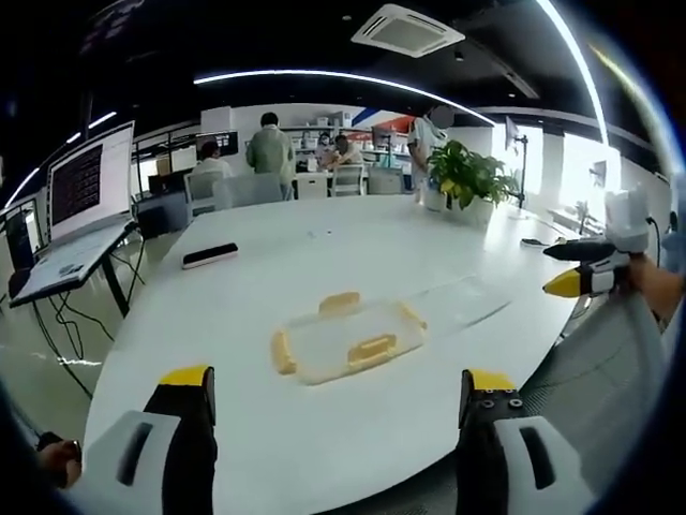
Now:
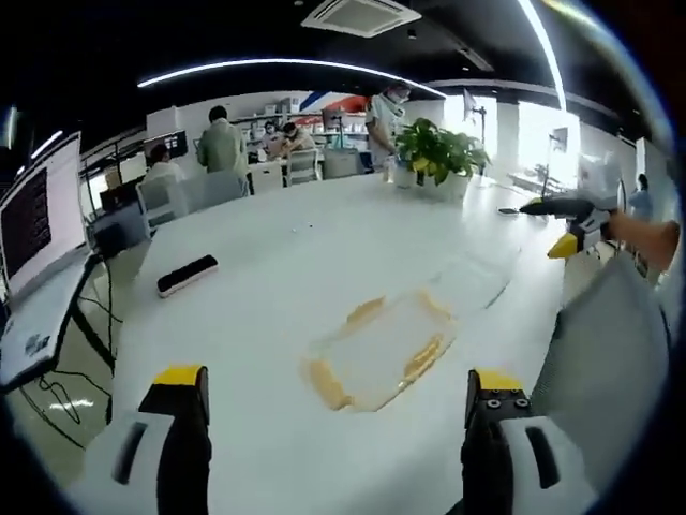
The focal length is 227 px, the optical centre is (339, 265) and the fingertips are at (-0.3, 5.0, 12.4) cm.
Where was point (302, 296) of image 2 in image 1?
[297, 286]
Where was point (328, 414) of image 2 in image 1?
[274, 377]
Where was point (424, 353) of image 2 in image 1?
[374, 343]
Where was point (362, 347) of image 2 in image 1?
[326, 332]
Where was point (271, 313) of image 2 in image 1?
[266, 295]
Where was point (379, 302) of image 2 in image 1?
[354, 298]
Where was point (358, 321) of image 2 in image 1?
[330, 312]
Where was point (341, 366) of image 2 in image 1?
[301, 342]
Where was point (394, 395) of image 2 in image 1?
[337, 377]
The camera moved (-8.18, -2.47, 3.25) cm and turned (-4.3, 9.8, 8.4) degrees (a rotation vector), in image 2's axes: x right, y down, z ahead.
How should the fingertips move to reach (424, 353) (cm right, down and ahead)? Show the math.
Match in image 1: (374, 343)
Lens distortion: too large to triangulate
Estimated depth ≈ 21.4 cm
Right of the camera ≈ 9.0 cm
Down from the camera ≈ 9.3 cm
From the fingertips = (right, down, depth) − fingertips = (9.0, 9.3, 21.4) − (-0.3, 5.0, 12.4) = (9.3, 4.3, 9.0) cm
Between the fingers? no
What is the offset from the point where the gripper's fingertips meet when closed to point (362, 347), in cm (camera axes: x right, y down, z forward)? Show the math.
Match in image 1: (326, 332)
Lens distortion: small
With the camera's turn undone = (326, 332) rotated by (4.3, -9.8, -8.4) degrees = (296, 319)
Parallax in x = 296 − 362 = -66 px
Pixels from centre = 296 − 339 = -43 px
Depth = (focal length × move right − pixels from centre × move ahead) ÷ parallax = (227 × (-8.18) − (-43) × 3.25) ÷ (-66) = (-1856.86 − (-139.75)) ÷ (-66) = -1717.11 ÷ (-66) = 26.0 cm
Right of the camera ≈ 2.8 cm
Down from the camera ≈ 9.8 cm
From the fingertips = (right, down, depth) − fingertips = (2.8, 9.8, 26.0) − (-0.3, 5.0, 12.4) = (3.1, 4.8, 13.6) cm
Between the fingers? no
